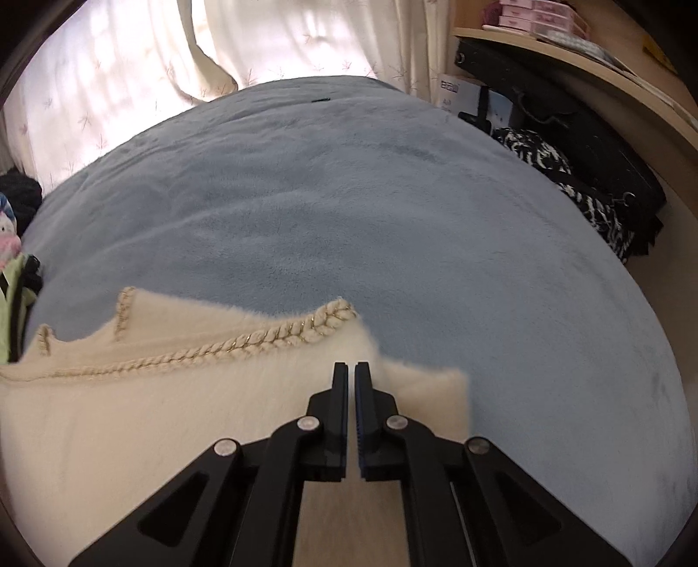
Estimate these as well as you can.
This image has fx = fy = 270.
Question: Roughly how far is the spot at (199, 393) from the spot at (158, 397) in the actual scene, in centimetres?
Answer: 3 centimetres.

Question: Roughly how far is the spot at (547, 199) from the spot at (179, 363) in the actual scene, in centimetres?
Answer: 41 centimetres.

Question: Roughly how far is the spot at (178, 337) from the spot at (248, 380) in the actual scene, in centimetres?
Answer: 7 centimetres.

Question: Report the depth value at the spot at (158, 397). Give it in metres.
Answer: 0.13 metres.

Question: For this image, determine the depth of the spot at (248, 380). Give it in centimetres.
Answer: 14 centimetres.

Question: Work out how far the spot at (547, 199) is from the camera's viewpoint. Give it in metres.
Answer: 0.25 metres.

